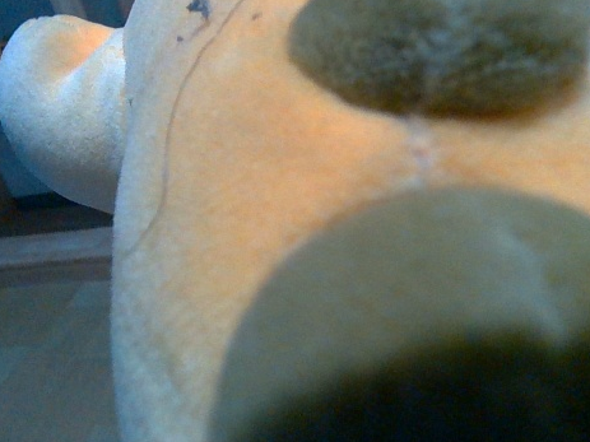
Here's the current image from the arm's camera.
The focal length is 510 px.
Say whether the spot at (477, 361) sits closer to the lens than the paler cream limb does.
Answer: Yep
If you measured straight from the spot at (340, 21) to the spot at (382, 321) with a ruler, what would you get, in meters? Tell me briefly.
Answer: Estimated: 0.043m.
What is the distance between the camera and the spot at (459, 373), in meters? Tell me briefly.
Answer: Somewhere near 0.059m.
